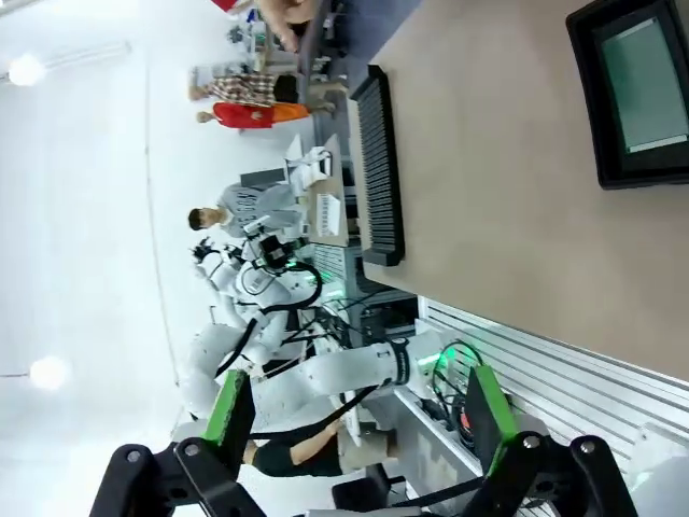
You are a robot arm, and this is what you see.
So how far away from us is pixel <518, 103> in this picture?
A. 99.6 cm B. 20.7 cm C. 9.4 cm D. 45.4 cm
D
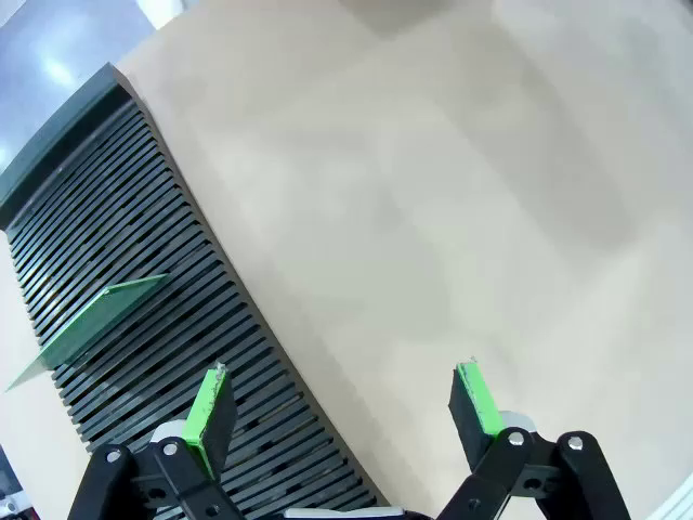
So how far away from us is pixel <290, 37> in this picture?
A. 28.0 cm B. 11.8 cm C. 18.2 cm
A
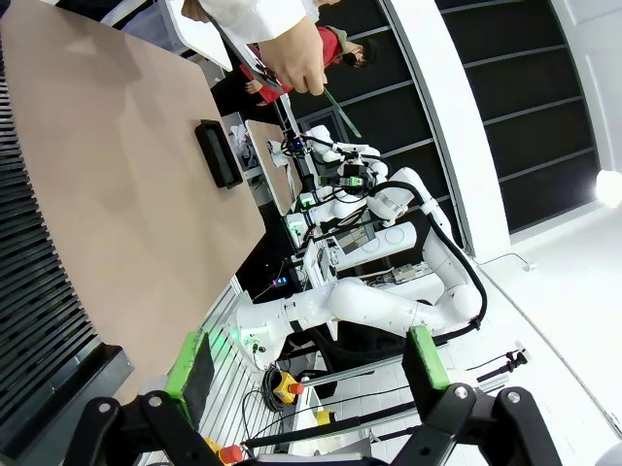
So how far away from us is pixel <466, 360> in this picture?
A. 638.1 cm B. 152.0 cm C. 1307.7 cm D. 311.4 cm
D
